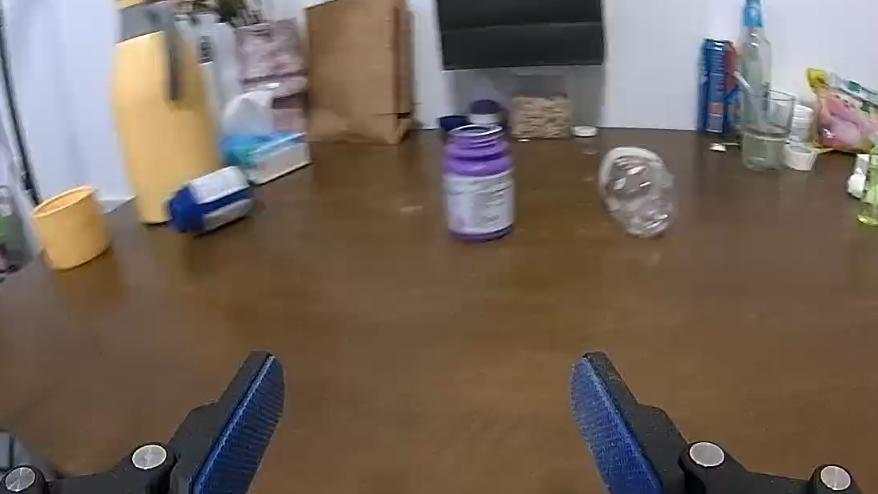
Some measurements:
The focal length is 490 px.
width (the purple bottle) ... 6 cm
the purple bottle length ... 10 cm
